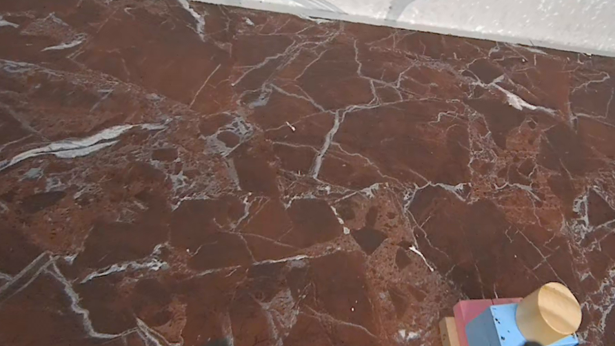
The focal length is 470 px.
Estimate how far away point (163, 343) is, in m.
0.315
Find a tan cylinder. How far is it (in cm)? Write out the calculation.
Location: (548, 316)
Opposite edges: (521, 332), (575, 298)
Size in pixels = √((575 - 521)² + (332 - 298)²) = 64 px
True size ≈ 4.0 cm
Depth = focal length × true size / size in pixels = 470 × 4.0 / 64 = 29.4 cm
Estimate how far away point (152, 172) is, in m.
0.385
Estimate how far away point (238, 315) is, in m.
0.339
